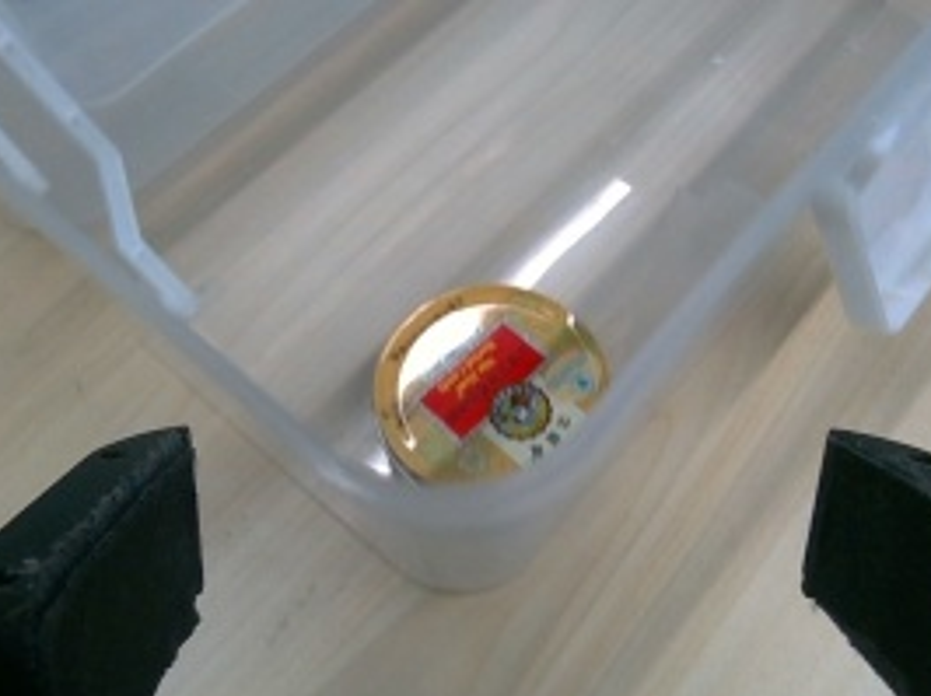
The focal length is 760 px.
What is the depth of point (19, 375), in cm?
26.3
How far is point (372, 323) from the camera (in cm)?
26.4
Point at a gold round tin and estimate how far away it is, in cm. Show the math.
Pixel: (491, 365)
Endpoints: (380, 416), (596, 344)
Span in the image = √((596 − 380)² + (416 − 344)²) = 228 px
Actual span ≈ 7.1 cm
Distance from the camera = focal length × actual span / span in the image = 760 × 7.1 / 228 = 23.7 cm
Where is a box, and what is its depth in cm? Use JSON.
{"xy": [299, 162], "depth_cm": 29.5}
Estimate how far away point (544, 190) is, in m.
0.283
